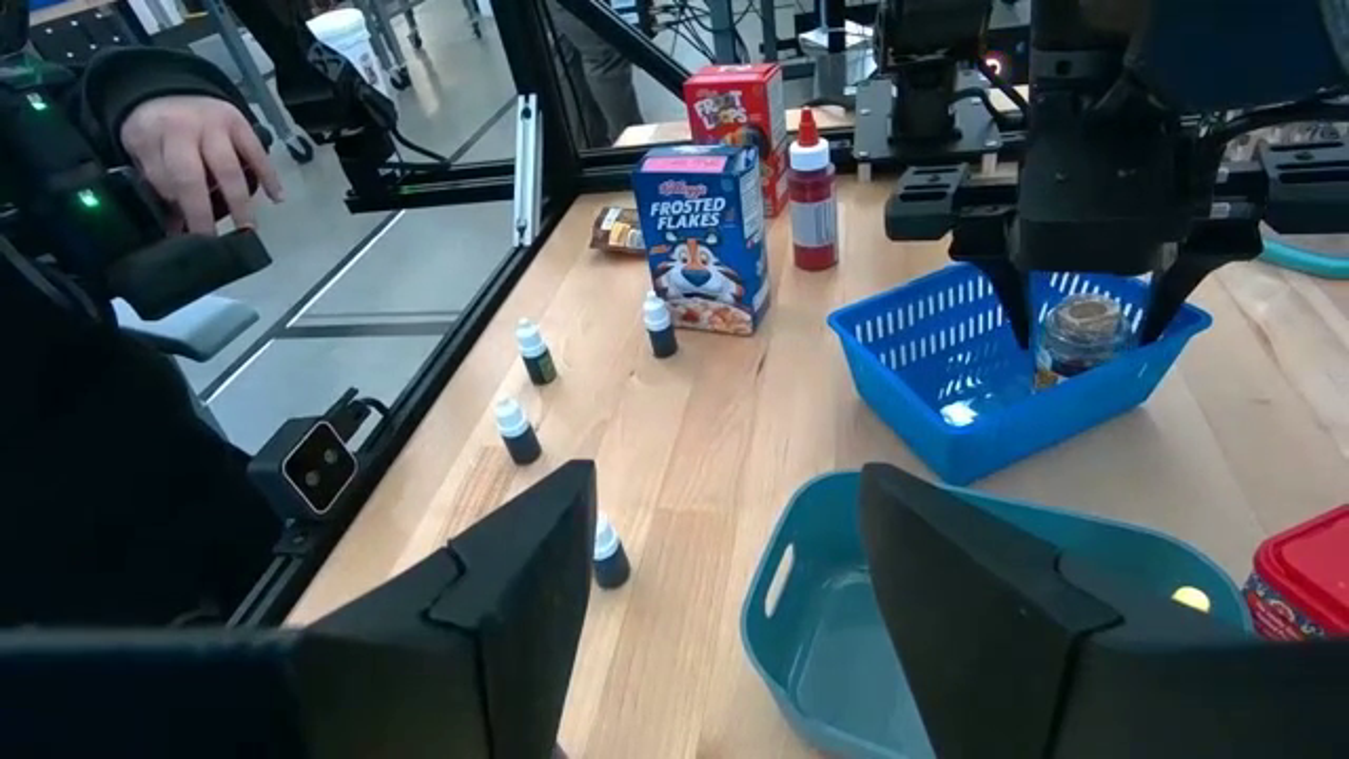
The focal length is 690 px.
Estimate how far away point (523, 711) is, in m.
0.071
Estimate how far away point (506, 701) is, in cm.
6.6
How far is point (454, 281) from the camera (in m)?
2.452
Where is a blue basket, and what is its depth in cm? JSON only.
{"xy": [939, 359], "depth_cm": 41.6}
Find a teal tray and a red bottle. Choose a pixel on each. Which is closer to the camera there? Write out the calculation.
Teal tray: at (812, 629), depth ≈ 30.0 cm
Red bottle: at (812, 197), depth ≈ 49.3 cm
Depths: 30.0 < 49.3
Closer: teal tray
